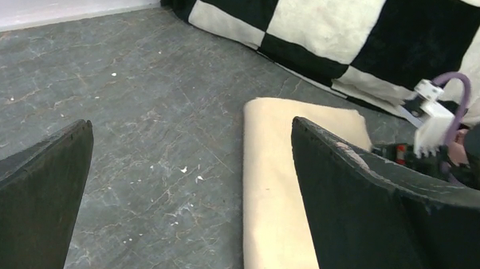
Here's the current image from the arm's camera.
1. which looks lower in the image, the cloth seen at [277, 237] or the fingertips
In the image, the cloth seen at [277, 237] appears lower than the fingertips.
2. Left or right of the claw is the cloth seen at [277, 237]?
Right, as far as I can tell.
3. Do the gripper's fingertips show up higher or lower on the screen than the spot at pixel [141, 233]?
In the shot, the gripper's fingertips appear higher than the spot at pixel [141, 233].
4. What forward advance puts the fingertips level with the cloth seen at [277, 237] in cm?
Around 3.7cm forward.
